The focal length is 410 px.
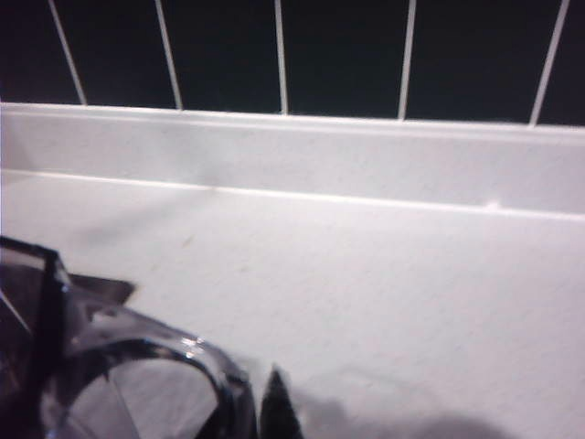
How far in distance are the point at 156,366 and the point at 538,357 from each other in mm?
157

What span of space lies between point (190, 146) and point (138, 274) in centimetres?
10.5

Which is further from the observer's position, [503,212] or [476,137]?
[503,212]

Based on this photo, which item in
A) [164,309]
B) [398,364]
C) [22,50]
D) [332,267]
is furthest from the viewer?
[22,50]

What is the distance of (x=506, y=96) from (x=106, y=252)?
0.841 ft

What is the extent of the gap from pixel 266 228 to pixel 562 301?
0.17 m

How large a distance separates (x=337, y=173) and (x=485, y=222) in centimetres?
10.0

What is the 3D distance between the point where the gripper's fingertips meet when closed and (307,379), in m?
0.09

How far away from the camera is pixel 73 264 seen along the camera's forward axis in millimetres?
246

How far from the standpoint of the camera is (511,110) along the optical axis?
0.25 meters

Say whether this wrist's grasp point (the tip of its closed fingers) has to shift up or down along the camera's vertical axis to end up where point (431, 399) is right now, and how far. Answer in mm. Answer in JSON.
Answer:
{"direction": "down", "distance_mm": 35}

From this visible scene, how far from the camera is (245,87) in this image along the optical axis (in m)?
0.28

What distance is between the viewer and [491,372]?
174 mm

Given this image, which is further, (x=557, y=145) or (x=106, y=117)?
(x=106, y=117)

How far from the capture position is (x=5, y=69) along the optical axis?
309mm

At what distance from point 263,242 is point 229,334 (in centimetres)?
7.3

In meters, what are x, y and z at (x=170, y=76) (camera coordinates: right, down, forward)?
(-0.087, -0.096, 0.284)

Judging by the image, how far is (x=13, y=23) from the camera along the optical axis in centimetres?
28.7

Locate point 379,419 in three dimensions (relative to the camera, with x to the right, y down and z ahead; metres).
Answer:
(0.031, 0.077, 0.160)

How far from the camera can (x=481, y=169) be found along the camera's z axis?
10.31 inches

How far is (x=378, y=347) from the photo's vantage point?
0.616 ft

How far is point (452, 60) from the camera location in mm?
240

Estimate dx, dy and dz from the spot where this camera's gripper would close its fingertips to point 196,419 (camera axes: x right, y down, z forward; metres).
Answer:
(-0.019, 0.017, 0.017)

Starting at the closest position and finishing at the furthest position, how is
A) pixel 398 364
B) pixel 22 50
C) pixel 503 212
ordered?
pixel 398 364 → pixel 503 212 → pixel 22 50

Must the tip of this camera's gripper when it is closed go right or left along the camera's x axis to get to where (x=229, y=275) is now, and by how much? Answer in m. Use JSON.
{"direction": "left", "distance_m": 0.029}

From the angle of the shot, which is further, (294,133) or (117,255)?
(294,133)

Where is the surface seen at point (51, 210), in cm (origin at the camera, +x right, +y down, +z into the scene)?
(-17.5, -0.5, 29.7)
